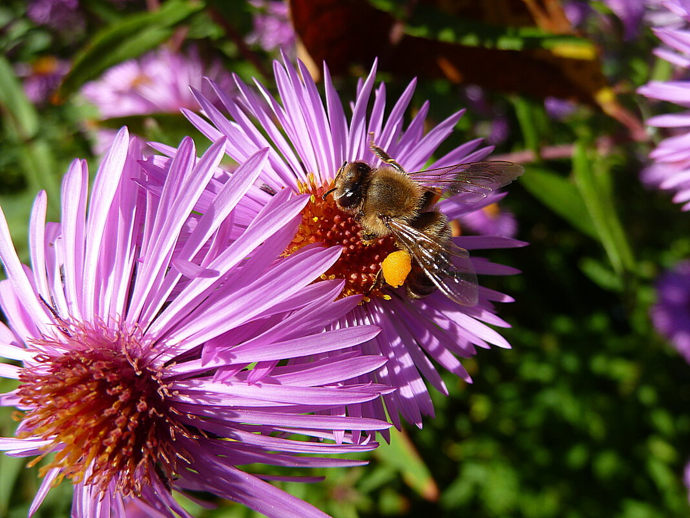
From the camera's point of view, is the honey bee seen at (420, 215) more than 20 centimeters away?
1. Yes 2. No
2
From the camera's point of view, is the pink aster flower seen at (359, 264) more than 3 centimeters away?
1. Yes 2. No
1
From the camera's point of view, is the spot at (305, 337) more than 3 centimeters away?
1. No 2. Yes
2
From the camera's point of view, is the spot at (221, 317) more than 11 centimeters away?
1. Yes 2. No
2
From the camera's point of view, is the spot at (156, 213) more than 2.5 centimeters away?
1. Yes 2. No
1
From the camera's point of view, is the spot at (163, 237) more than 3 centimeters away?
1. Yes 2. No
1
